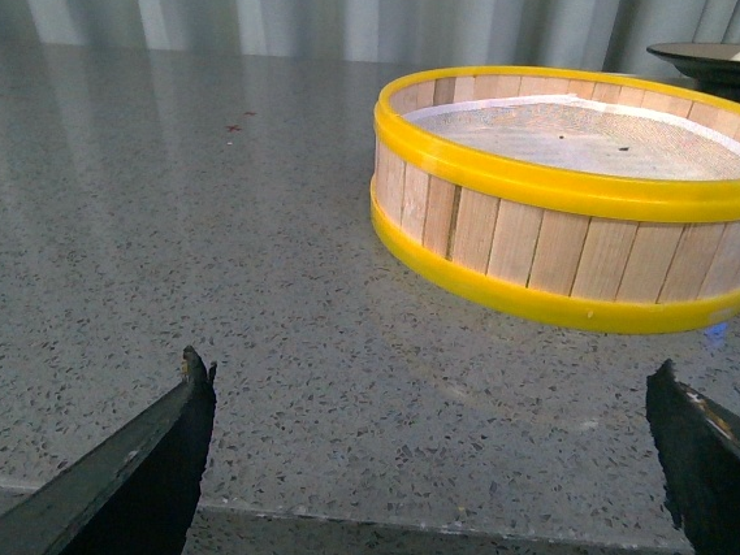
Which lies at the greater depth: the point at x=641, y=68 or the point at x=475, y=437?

The point at x=641, y=68.

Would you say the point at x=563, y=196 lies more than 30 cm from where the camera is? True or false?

False.

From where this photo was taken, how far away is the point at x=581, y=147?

Approx. 34.9 cm.

